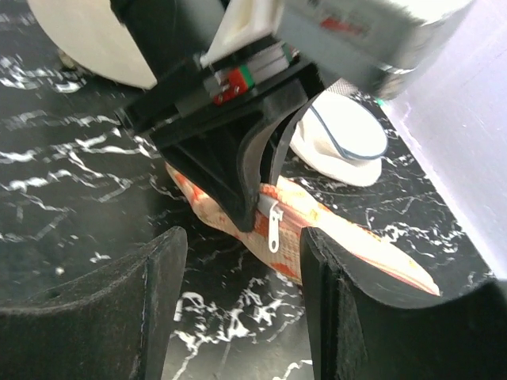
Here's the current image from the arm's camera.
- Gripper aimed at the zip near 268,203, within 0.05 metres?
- Yep
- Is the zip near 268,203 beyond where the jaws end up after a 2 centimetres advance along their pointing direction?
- Yep
